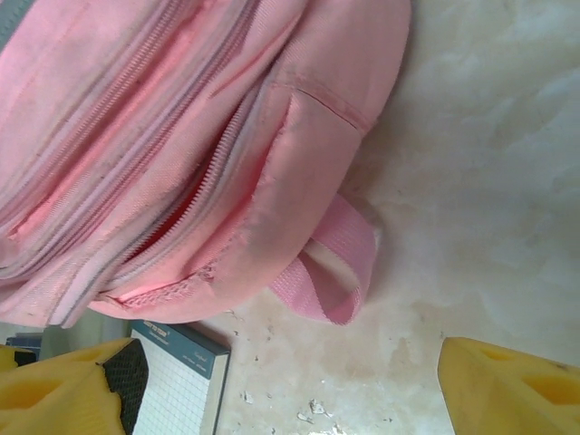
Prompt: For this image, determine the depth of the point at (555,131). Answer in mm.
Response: approx. 137 mm

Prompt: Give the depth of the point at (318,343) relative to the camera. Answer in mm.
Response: approx. 186 mm

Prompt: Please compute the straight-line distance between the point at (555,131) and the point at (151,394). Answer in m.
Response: approx. 0.273 m

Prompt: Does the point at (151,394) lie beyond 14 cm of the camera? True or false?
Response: true

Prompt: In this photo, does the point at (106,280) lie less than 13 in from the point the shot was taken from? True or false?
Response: true

